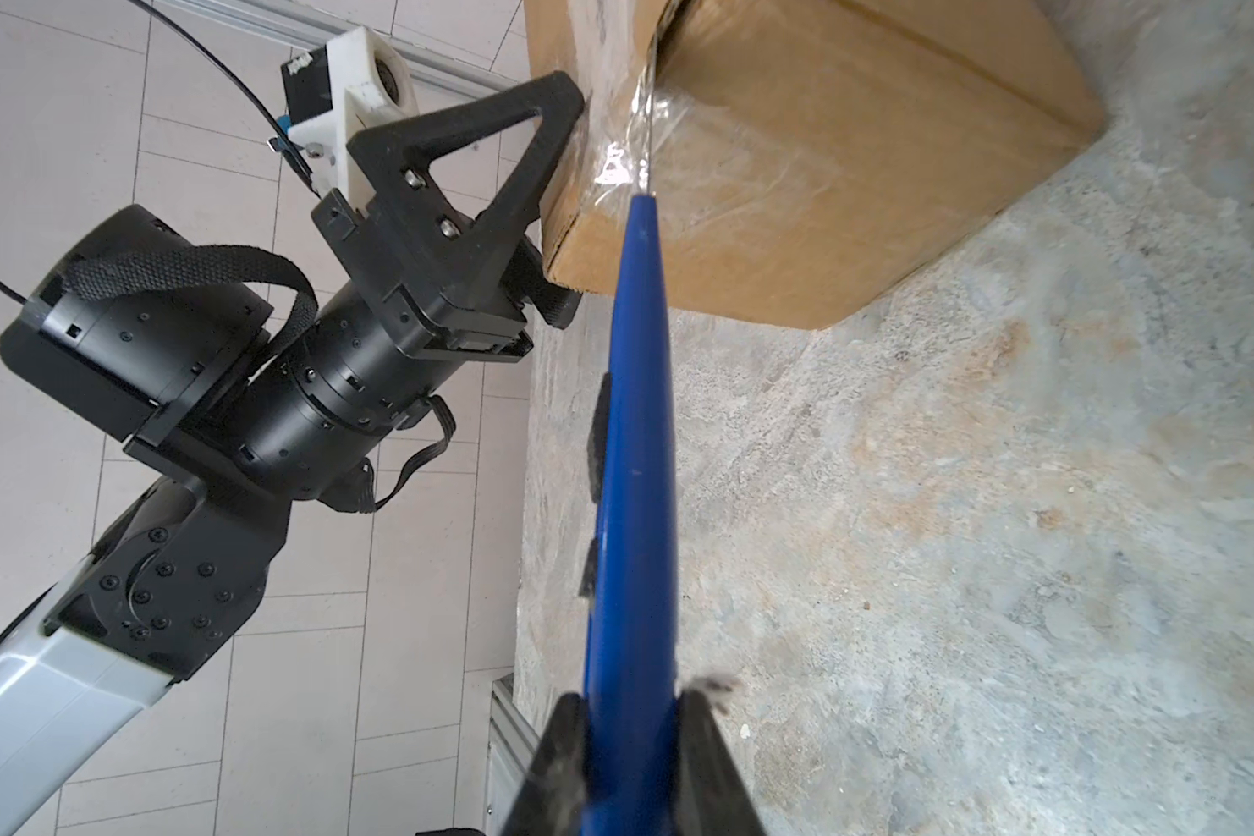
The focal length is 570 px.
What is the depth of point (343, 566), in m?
0.674
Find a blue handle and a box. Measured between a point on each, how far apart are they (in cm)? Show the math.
Blue handle: at (635, 595), depth ≈ 8.6 cm
Box: at (871, 94), depth ≈ 16.3 cm
Gap across the image ≈ 13.0 cm
Depth gap = 16.3 - 8.6 = 7.7 cm
Distance = √(gap across the image² + depth gap²) = √(13.0² + 7.7²) = 15.1 cm
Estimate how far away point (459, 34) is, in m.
0.694
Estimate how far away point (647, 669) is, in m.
0.082
